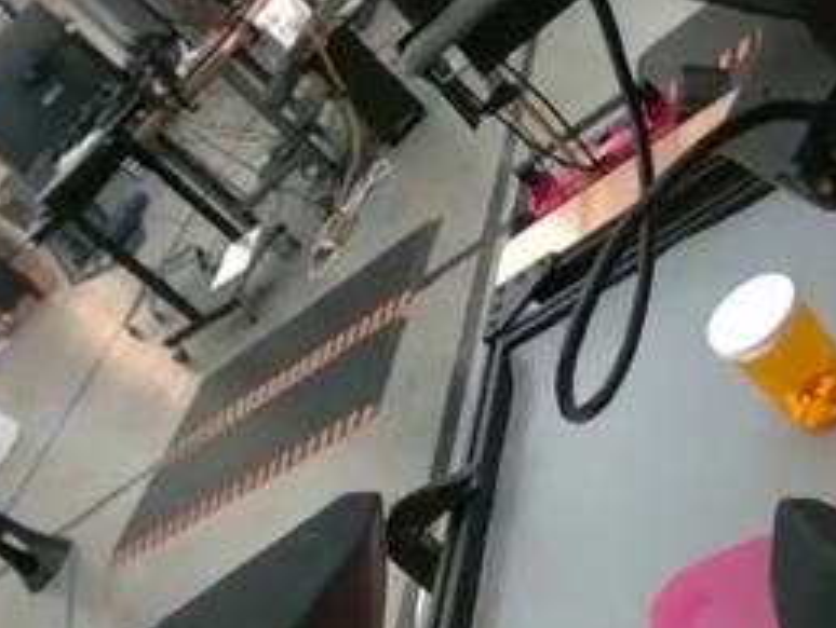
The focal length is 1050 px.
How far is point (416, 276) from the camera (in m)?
3.460
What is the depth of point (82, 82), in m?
4.173
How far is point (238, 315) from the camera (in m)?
4.610
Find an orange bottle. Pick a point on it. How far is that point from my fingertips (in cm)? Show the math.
Where the fingertips would meet: pixel (586, 539), depth ≈ 11.0 cm
Orange bottle: pixel (789, 360), depth ≈ 46.3 cm
Ahead = object depth - fingertip depth = 46.3 - 11.0 = 35.3 cm
Right of the fingertips ≈ 12.2 cm
Down from the fingertips ≈ -1.7 cm
Straight-line distance = sqrt(ahead^2 + right^2 + down^2) = sqrt(35.3^2 + 12.2^2 + (-1.7)^2) = 37.4 cm
